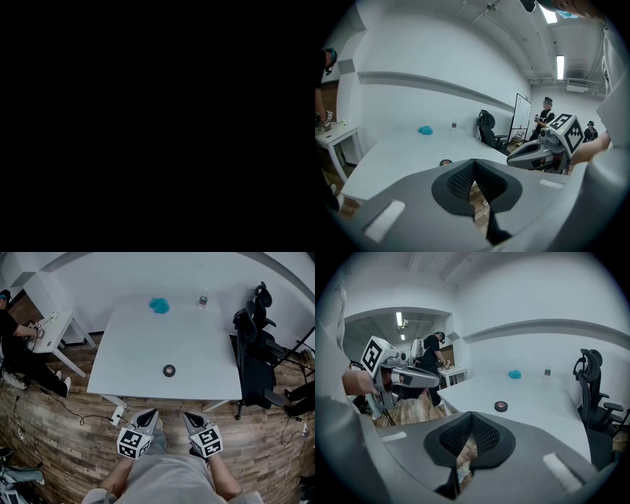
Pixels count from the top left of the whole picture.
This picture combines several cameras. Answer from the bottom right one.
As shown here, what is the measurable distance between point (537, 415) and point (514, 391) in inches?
10.43

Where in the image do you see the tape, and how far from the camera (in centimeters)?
[501, 406], 36.1 centimeters

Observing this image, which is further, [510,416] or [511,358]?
[511,358]

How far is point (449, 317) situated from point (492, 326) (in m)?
1.173

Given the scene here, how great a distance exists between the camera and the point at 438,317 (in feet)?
7.719

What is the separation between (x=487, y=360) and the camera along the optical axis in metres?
1.462

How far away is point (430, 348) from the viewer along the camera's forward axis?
4.161 feet

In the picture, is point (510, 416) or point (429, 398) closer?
point (510, 416)

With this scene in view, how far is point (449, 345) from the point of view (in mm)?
2264

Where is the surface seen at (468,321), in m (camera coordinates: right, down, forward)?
(-0.100, -1.161, 1.370)

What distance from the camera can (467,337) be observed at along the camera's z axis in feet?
5.450

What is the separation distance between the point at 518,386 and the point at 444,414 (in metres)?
1.323

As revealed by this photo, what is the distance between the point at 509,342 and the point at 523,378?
648mm

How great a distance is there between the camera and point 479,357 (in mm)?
1577

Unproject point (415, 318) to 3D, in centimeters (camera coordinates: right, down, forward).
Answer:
(-260.3, -262.3, 236.0)

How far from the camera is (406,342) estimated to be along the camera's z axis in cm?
404.8

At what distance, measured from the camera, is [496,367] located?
1345mm

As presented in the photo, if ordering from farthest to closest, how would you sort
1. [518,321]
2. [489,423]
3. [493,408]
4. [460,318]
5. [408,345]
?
1. [408,345]
2. [460,318]
3. [518,321]
4. [493,408]
5. [489,423]
